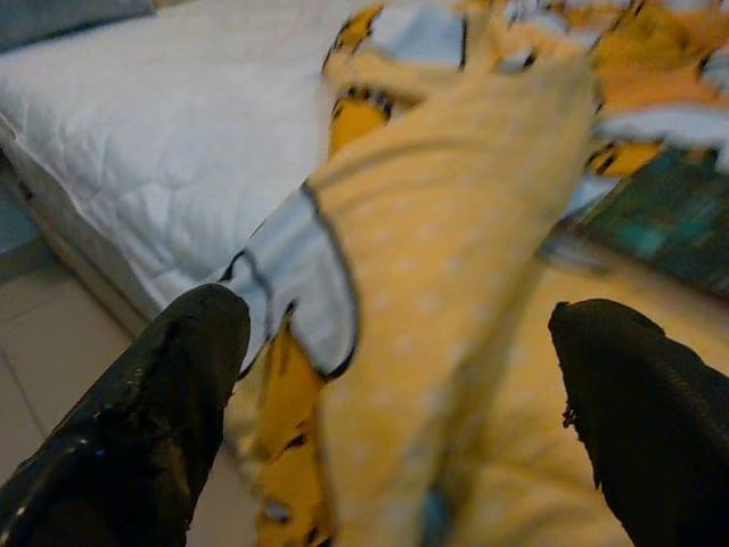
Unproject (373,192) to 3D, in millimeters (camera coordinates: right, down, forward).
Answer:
(5, -48, 277)

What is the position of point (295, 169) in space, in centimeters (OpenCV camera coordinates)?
(-6.4, -9.3, 42.2)

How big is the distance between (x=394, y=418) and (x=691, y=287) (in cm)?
16.5

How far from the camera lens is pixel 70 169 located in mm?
658

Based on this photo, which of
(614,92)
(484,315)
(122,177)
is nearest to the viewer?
(484,315)

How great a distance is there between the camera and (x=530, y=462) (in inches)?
7.63

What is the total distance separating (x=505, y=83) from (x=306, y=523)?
0.287 metres

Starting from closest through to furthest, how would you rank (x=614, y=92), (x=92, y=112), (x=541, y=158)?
(x=541, y=158) → (x=614, y=92) → (x=92, y=112)

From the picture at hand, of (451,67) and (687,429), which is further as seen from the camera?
(451,67)

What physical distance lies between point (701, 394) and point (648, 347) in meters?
0.012

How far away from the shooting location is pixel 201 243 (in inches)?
16.33

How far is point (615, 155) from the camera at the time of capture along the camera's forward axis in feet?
1.057

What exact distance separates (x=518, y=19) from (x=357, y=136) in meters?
0.232

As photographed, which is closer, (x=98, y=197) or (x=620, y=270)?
(x=620, y=270)

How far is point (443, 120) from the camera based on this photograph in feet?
0.977

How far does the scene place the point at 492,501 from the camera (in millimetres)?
195

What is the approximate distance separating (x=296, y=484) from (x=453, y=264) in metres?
0.131

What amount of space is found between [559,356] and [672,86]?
0.406 m

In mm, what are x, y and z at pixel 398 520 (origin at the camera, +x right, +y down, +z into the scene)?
(13, 99, 184)

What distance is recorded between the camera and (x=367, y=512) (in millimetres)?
186

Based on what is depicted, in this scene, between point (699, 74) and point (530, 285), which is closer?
point (530, 285)

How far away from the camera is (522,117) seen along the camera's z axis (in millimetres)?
295

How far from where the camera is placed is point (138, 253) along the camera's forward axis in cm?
50.7
